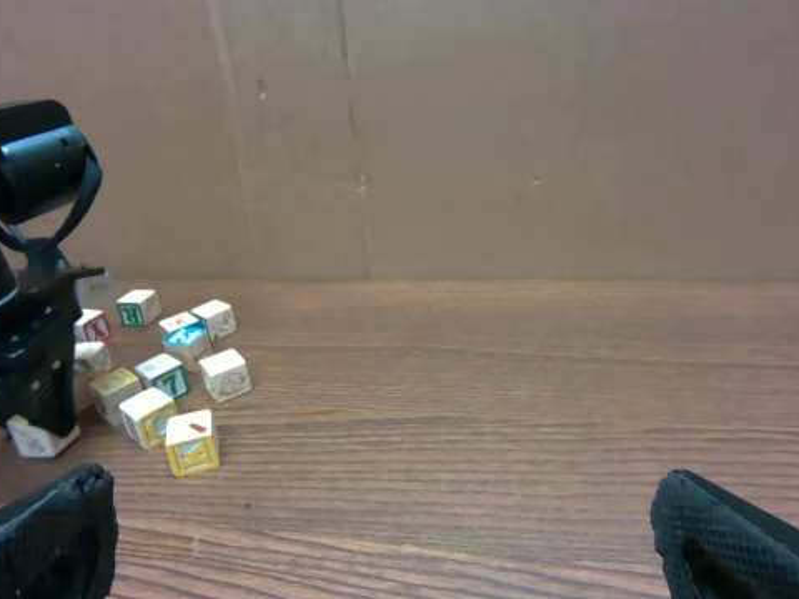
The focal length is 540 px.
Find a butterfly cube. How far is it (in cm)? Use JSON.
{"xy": [225, 373], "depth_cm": 44.0}
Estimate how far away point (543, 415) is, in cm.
39.8
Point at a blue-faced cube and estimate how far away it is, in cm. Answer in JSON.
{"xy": [162, 373], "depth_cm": 44.0}
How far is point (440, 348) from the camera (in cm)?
49.7
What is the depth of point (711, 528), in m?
0.079
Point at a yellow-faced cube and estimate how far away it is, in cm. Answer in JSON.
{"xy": [192, 441], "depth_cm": 36.3}
